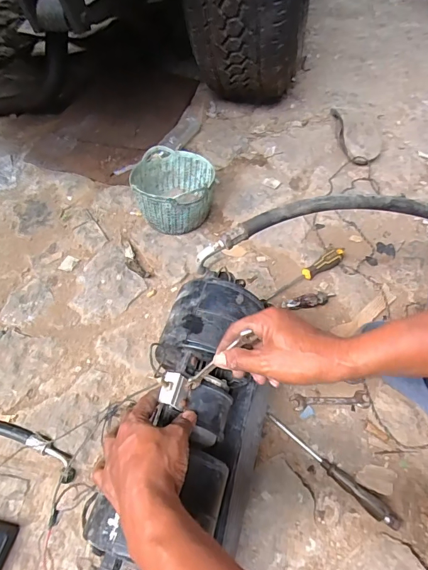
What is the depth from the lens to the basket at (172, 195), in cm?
92.3
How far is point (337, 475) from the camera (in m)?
0.62
